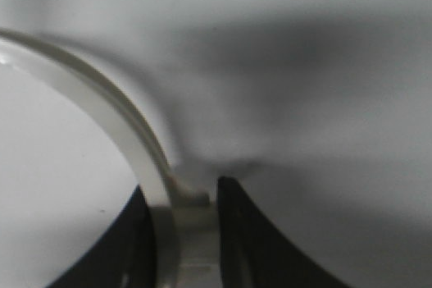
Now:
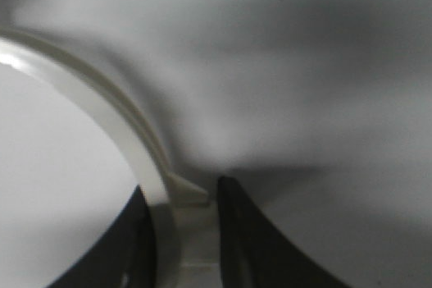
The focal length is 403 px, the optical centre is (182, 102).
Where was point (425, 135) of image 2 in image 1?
[325, 145]
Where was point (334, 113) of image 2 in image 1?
[253, 125]
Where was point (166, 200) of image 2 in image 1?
moved
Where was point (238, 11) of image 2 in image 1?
[177, 36]
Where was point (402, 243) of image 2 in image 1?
[307, 236]
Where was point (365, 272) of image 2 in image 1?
hidden
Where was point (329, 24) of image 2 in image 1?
[251, 50]
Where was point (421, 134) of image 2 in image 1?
[323, 144]
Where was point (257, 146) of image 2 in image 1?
[190, 151]
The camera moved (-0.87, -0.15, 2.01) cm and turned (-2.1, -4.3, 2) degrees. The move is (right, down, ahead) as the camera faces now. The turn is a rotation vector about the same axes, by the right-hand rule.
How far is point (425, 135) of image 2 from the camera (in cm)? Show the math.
Match in image 1: (325, 145)
Lens distortion: small
With the camera's turn undone = (325, 145) rotated by (2.1, 4.3, -2) degrees = (361, 126)
Disparity in x = 361 - 425 = -64 px
Pixels from centre = 361 - 182 = 179 px
Depth = (focal length * move right - pixels from centre * move ahead) / disparity = (403 * (-0.87) - 179 * 2.01) / (-64) = (-350.61 - 359.79) / (-64) = -710.4 / (-64) = 11.1 cm
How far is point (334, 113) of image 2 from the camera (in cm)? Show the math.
Match in image 1: (253, 125)
Lens distortion: small
With the camera's turn undone = (253, 125) rotated by (2.1, 4.3, -2) degrees = (285, 107)
Disparity in x = 285 - 334 = -49 px
Pixels from centre = 285 - 182 = 103 px
Depth = (focal length * move right - pixels from centre * move ahead) / disparity = (403 * (-0.87) - 103 * 2.01) / (-49) = (-350.61 - 207.03) / (-49) = -557.64 / (-49) = 11.4 cm
